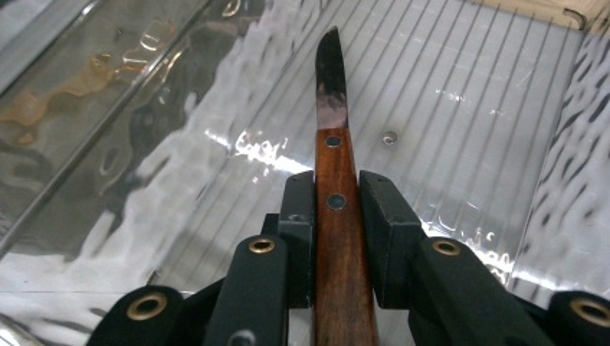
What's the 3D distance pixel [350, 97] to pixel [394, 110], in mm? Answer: ~26 millimetres
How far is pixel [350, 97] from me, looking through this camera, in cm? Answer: ~18 centimetres
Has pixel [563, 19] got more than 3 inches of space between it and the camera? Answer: yep
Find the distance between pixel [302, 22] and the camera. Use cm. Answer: ~19 centimetres
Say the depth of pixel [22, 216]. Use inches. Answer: ~5 inches
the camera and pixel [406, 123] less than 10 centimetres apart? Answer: nope
